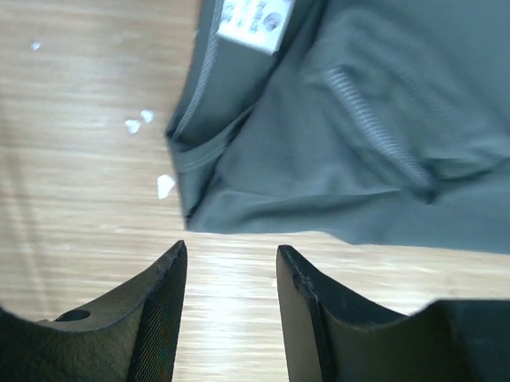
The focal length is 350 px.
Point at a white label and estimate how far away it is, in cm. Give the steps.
Location: (255, 18)
Edge pixels: (223, 5), (286, 26)
Span in pixels = sqrt((286 - 223)**2 + (26 - 5)**2) = 66 px
Real span ~ 3.3 cm
Depth = focal length * real span / span in pixels = 350 * 3.3 / 66 = 17.5 cm
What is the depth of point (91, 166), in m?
0.212
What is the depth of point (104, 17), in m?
0.171
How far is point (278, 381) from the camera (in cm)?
34.8
